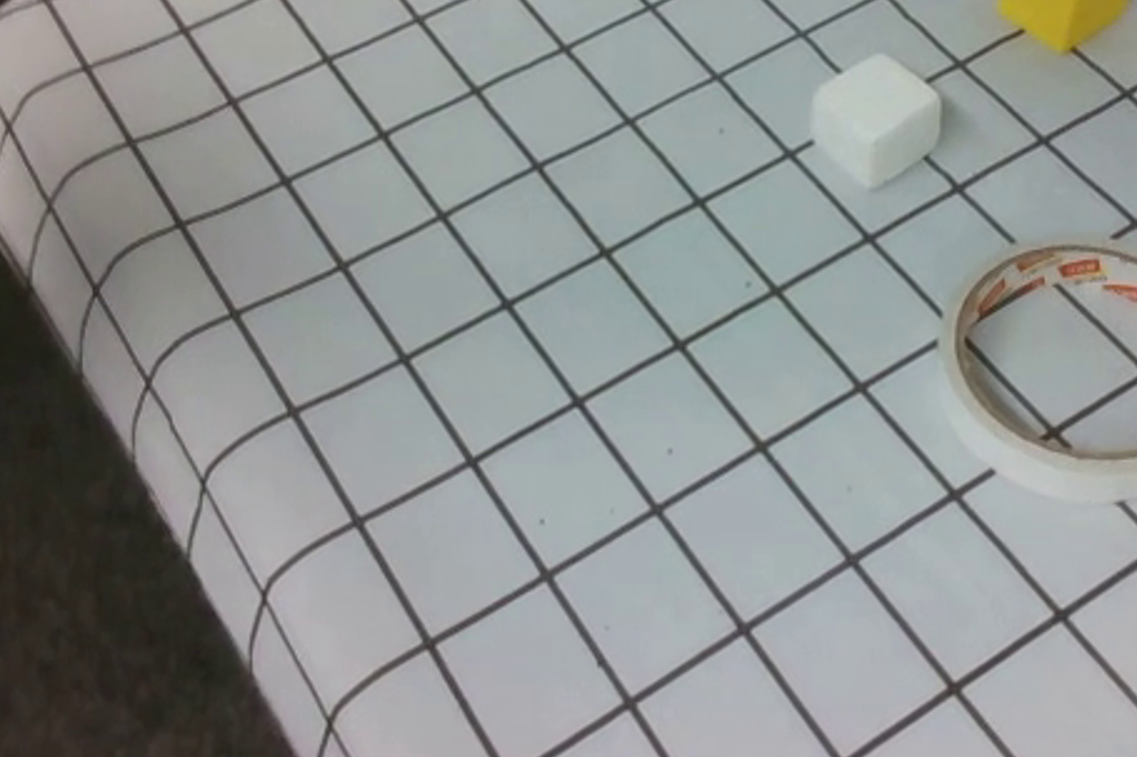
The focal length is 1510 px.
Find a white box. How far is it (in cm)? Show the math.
Pixel: (878, 116)
Endpoints: (832, 160), (915, 77)
Size in pixels = sqrt((915 - 832)^2 + (160 - 77)^2) = 117 px
True size ≈ 4.1 cm
Depth = focal length * true size / size in pixels = 1510 * 4.1 / 117 = 52.9 cm
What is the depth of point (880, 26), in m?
0.591
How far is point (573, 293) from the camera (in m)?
0.519
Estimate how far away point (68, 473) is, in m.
1.338
